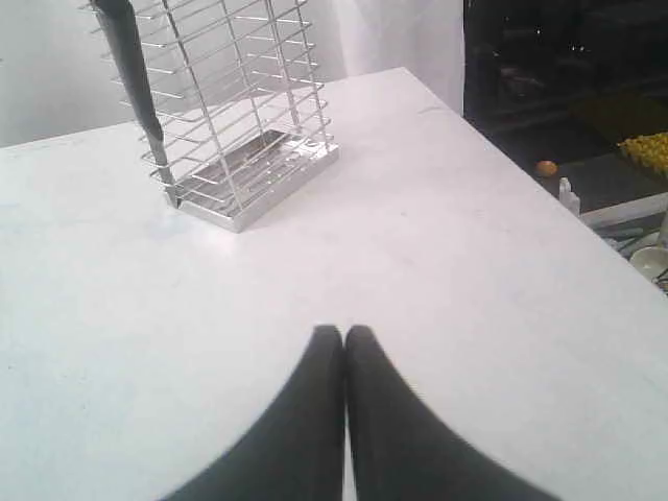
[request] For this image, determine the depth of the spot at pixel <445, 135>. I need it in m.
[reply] 0.559 m.
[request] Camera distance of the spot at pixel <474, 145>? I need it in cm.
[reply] 53.1 cm.
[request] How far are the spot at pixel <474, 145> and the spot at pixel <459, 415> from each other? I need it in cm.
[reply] 32.3 cm.
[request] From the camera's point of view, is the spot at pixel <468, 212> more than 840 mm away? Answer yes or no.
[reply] No.
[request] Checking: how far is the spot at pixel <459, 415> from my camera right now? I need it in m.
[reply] 0.278 m.
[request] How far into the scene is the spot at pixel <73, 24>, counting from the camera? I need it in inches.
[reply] 26.9 in.
